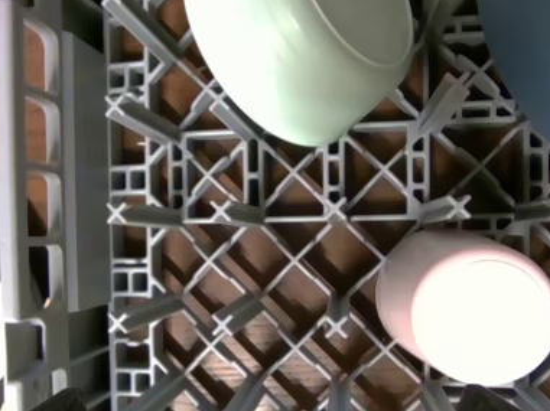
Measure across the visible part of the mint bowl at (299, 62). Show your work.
Real span ≈ 9.0 cm
Edges: (212, 72), (406, 72)
Span in the image = 406 - 212 = 194 px
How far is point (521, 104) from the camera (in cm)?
20.6
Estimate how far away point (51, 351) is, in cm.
25.7
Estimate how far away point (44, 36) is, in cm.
25.8
